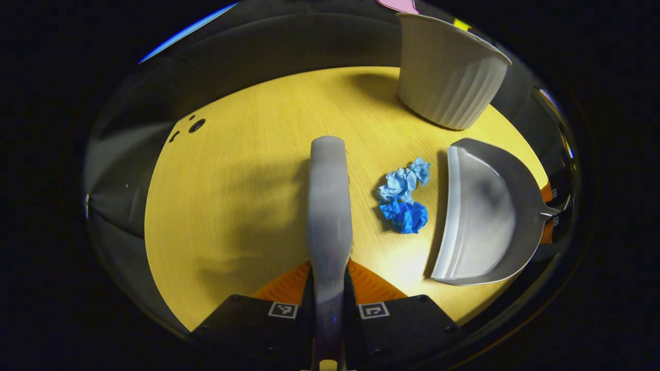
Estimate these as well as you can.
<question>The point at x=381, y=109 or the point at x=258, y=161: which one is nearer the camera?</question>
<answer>The point at x=258, y=161</answer>
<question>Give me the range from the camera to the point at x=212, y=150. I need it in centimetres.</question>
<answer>23.6 centimeters</answer>
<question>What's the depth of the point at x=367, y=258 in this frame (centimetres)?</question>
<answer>15.4 centimeters</answer>
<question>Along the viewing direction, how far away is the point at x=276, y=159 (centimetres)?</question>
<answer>21.8 centimeters</answer>
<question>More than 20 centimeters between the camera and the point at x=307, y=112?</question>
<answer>Yes</answer>
